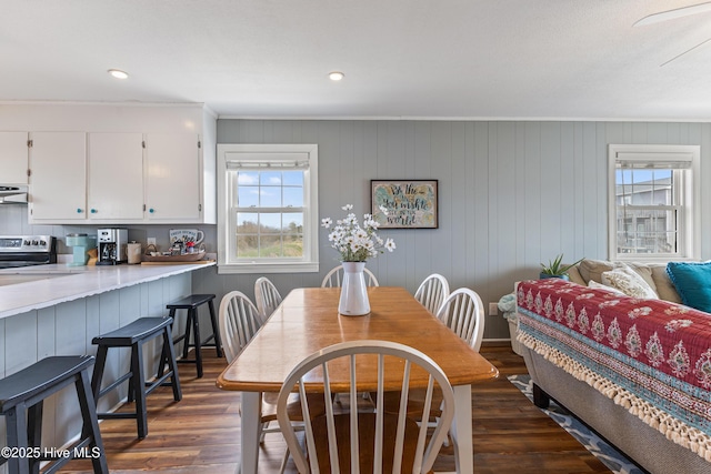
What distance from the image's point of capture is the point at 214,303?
130 inches

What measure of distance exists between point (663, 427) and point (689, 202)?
354 cm

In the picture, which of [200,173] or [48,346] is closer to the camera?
[48,346]

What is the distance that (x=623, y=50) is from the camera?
2127mm

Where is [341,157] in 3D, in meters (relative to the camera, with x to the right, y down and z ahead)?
(-0.14, -0.81, 3.34)

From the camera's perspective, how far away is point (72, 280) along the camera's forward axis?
2051 millimetres

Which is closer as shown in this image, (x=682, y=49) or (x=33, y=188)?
(x=682, y=49)

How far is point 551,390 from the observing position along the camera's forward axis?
201 cm

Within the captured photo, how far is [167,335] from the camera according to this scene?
219cm

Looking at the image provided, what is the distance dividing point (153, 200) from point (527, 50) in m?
3.20

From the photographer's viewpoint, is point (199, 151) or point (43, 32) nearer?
point (43, 32)

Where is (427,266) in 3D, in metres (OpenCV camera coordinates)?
(0.74, 0.31, 3.38)

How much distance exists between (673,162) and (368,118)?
3284mm

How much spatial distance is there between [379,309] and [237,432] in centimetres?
111

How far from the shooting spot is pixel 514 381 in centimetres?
254

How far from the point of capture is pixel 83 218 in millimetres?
2959

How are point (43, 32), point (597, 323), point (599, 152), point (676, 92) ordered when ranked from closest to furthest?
point (597, 323), point (43, 32), point (676, 92), point (599, 152)

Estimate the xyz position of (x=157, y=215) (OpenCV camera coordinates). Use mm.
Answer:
(-1810, -193, 2996)

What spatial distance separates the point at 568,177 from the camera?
3.44 m

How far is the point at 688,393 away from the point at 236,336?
1.75 metres

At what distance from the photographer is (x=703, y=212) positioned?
11.5 feet

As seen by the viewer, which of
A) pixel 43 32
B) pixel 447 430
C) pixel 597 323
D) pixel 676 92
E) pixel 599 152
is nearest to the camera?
pixel 447 430

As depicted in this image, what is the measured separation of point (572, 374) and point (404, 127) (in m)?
2.57
